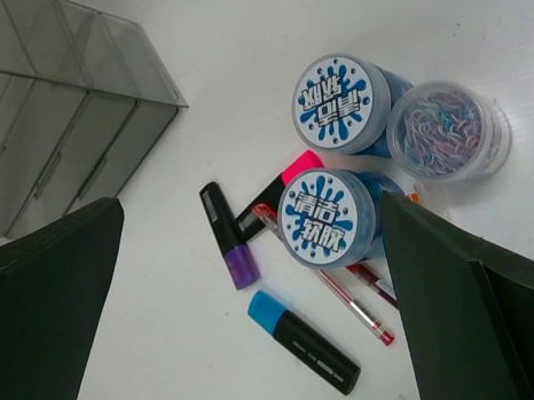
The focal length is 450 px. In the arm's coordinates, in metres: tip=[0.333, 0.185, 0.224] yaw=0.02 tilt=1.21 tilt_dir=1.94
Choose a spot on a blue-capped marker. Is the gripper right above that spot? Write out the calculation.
Blue-capped marker: pixel (304, 340)
Where the gripper would land: (465, 220)
Gap right in the image: about -0.127 m
Gap up in the image: about -0.088 m
Image right, in the arm's axes = (cos(yaw), sin(yaw)) = (cos(0.02), sin(0.02)) = (1.000, 0.020)
Image up, in the arm's axes = (-sin(yaw), cos(yaw)) = (-0.020, 1.000)
Move = gap right * image right + gap up * image up = -0.127 * (1.000, 0.020) + (-0.088) * (-0.020, 1.000) = (-0.125, -0.091) m
Goal = tip + move = (0.333, 0.185) + (-0.125, -0.091) = (0.208, 0.094) m
Distance to move = sqrt((-0.125)^2 + (-0.091)^2) = 0.155 m
Lined up (within 0.02 m)? 0.155 >= 0.02, so no
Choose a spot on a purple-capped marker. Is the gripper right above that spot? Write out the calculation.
Purple-capped marker: pixel (229, 235)
Where the gripper would land: (465, 220)
Gap right in the image: about -0.206 m
Gap up in the image: about -0.007 m
Image right, in the arm's axes = (cos(yaw), sin(yaw)) = (cos(0.02), sin(0.02)) = (1.000, 0.020)
Image up, in the arm's axes = (-sin(yaw), cos(yaw)) = (-0.020, 1.000)
Move = gap right * image right + gap up * image up = -0.206 * (1.000, 0.020) + (-0.007) * (-0.020, 1.000) = (-0.206, -0.011) m
Goal = tip + move = (0.333, 0.185) + (-0.206, -0.011) = (0.127, 0.174) m
Distance to move = sqrt((-0.206)^2 + (-0.011)^2) = 0.206 m
Lined up (within 0.02 m)? 0.206 >= 0.02, so no
